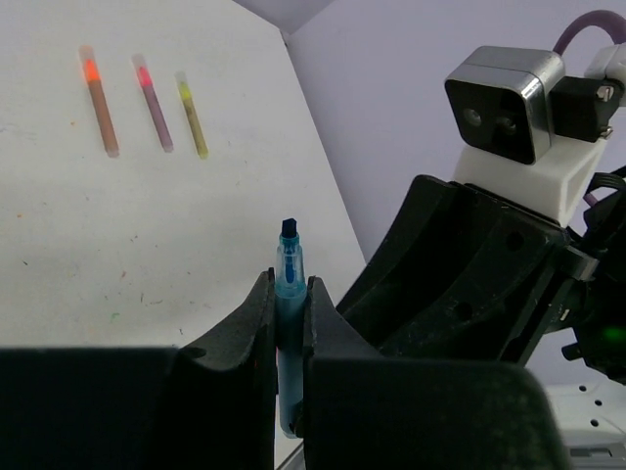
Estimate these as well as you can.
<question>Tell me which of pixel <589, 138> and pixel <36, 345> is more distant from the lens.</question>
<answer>pixel <36, 345></answer>
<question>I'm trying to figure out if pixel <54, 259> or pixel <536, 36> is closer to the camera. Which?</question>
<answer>pixel <54, 259></answer>
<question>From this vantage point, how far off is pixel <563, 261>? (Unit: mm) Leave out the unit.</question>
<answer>150</answer>
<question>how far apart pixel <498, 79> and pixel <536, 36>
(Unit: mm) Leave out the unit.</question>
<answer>637</answer>
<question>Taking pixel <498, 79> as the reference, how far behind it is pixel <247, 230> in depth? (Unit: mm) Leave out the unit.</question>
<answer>366</answer>
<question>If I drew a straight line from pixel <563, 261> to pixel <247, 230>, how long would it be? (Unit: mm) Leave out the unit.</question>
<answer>411</answer>
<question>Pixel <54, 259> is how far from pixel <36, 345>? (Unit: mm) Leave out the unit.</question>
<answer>68</answer>
